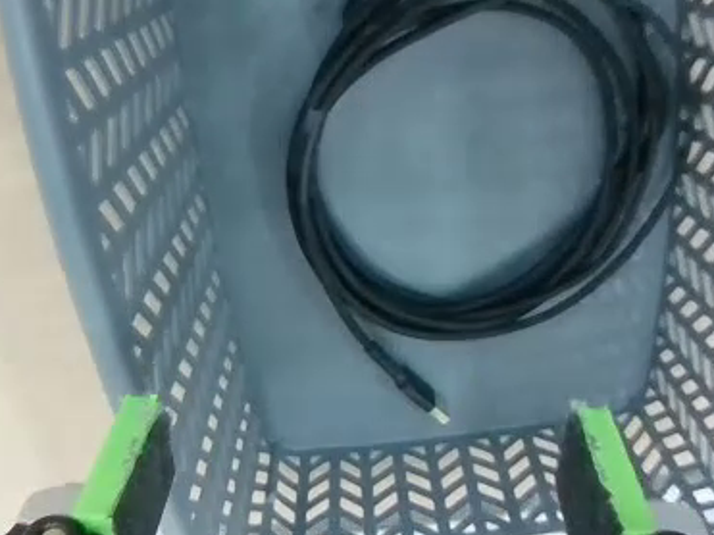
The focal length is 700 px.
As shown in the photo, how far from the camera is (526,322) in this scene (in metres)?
0.298

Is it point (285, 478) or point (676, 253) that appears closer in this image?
point (676, 253)

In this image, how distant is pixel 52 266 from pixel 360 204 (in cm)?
14.2

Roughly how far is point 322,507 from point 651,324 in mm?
179

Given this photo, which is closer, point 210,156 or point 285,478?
point 210,156

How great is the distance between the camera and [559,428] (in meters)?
0.344

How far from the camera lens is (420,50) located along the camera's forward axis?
0.256m

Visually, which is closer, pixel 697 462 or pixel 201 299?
pixel 201 299

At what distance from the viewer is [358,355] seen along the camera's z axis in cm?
31.9

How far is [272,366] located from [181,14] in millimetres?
161

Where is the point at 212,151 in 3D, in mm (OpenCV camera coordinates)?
(-57, -46, 271)

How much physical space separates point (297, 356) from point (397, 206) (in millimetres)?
85

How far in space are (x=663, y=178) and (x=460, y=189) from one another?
0.295ft

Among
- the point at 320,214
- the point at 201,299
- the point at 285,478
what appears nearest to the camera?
the point at 201,299

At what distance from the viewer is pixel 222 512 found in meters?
0.253

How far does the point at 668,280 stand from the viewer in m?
0.305

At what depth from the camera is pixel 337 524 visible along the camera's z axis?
0.304 m

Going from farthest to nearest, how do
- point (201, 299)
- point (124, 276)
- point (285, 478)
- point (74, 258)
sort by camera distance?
1. point (285, 478)
2. point (201, 299)
3. point (124, 276)
4. point (74, 258)

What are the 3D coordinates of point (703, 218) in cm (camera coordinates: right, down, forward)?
(14.3, -1.9, 26.4)

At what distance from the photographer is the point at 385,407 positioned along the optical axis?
0.334 meters

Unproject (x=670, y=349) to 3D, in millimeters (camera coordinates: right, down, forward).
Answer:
(150, 41, 311)

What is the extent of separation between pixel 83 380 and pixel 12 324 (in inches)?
1.77

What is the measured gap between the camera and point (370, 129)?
270 mm
